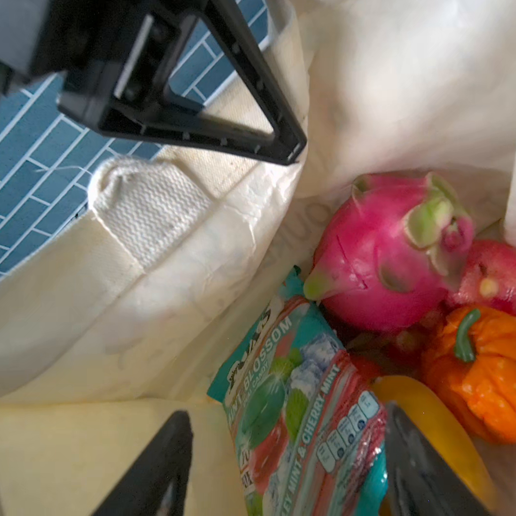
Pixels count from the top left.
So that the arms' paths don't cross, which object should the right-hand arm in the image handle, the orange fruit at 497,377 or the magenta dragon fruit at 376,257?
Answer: the orange fruit
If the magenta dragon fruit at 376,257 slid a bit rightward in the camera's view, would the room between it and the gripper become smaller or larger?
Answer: larger
